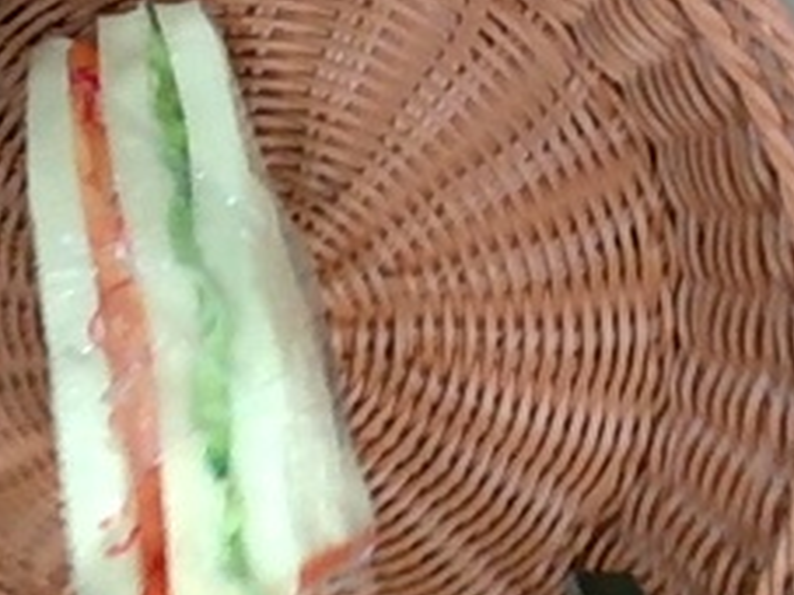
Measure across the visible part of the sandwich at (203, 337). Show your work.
True size: about 5.8 cm
Opposite edges: (47, 358), (318, 322)
Apparent size = sqrt((318 - 47)^2 + (358 - 322)^2) = 273 px
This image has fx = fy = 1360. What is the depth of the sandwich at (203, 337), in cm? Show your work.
Distance from the camera = focal length * true size / apparent size = 1360 * 5.8 / 273 = 28.9 cm
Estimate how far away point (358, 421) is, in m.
0.354
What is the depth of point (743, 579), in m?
0.319
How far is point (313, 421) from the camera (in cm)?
27.6
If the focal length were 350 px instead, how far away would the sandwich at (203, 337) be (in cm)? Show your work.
Distance from the camera = focal length * true size / apparent size = 350 * 5.8 / 273 = 7.4 cm
